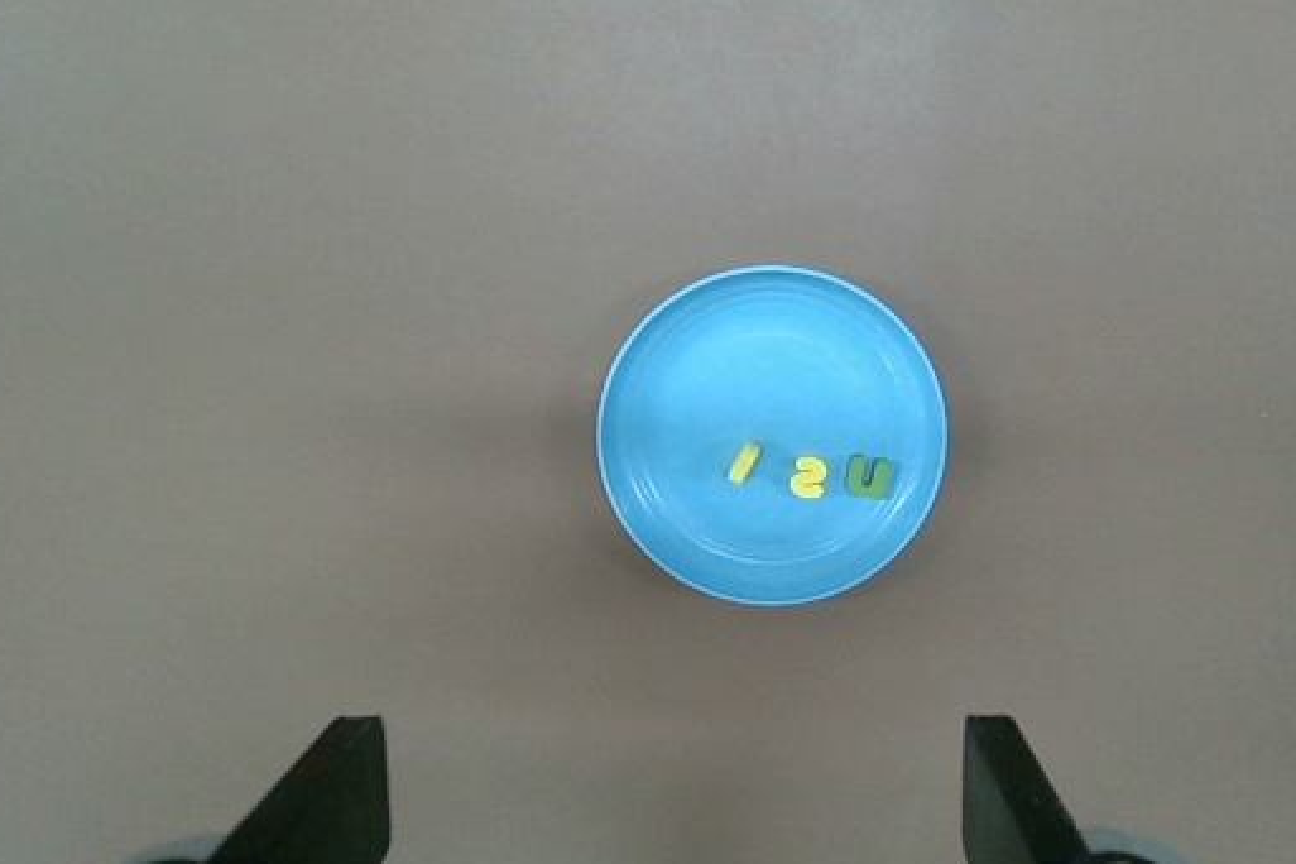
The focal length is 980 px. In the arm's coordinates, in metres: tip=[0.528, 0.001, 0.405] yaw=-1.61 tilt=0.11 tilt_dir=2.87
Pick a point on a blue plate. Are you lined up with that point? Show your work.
Blue plate: pixel (683, 385)
Going straight down, the gripper lands at: (741, 335)
Offset right in the picture: about -0.035 m
Offset up in the picture: about -0.028 m
Picture right, in the arm's axes = (cos(yaw), sin(yaw)) = (cos(-1.61), sin(-1.61)) = (-0.039, -0.999)
Picture up, in the arm's axes = (-sin(yaw), cos(yaw)) = (0.999, -0.039)
Move = offset right * picture right + offset up * picture up = -0.035 * (-0.039, -0.999) + (-0.028) * (0.999, -0.039) = (-0.027, 0.036) m
New position = tip + move = (0.528, 0.001) + (-0.027, 0.036) = (0.501, 0.037) m
Distance to move = sqrt((-0.027)^2 + 0.036^2) = 0.045 m
Lined up (within 0.02 m)? 0.045 >= 0.02, so no
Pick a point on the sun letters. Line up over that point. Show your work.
Sun letters: pixel (807, 476)
Going straight down, the gripper lands at: (741, 335)
Offset right in the picture: about 0.036 m
Offset up in the picture: about -0.083 m
Picture right, in the arm's axes = (cos(yaw), sin(yaw)) = (cos(-1.61), sin(-1.61)) = (-0.039, -0.999)
Picture up, in the arm's axes = (-sin(yaw), cos(yaw)) = (0.999, -0.039)
Move = offset right * picture right + offset up * picture up = 0.036 * (-0.039, -0.999) + (-0.083) * (0.999, -0.039) = (-0.084, -0.033) m
New position = tip + move = (0.528, 0.001) + (-0.084, -0.033) = (0.444, -0.032) m
Distance to move = sqrt((-0.084)^2 + (-0.033)^2) = 0.090 m
Lined up before moving (within 0.02 m)? 0.090 >= 0.02, so no
